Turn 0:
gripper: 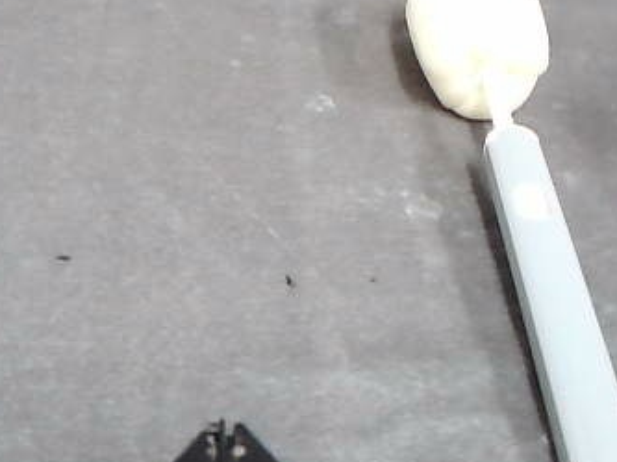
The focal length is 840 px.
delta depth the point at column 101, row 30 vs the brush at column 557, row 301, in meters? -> 0.115 m
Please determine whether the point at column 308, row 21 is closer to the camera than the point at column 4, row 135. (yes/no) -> no
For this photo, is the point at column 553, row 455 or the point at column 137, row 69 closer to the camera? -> the point at column 553, row 455
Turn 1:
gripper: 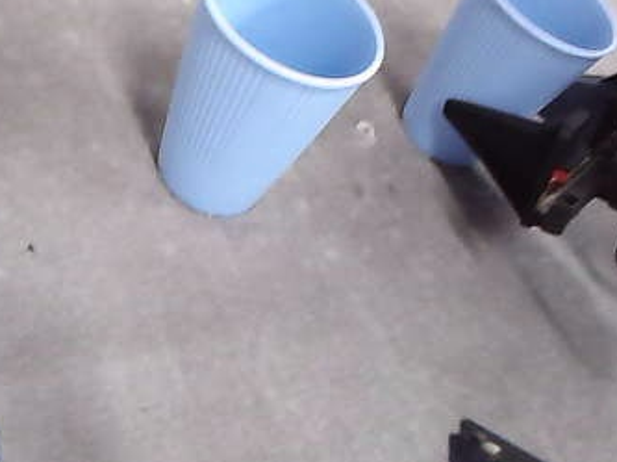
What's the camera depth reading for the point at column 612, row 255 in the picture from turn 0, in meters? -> 0.306 m
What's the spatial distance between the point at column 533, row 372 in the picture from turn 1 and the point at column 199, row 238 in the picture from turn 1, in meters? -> 0.188 m
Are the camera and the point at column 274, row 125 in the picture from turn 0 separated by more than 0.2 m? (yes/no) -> yes
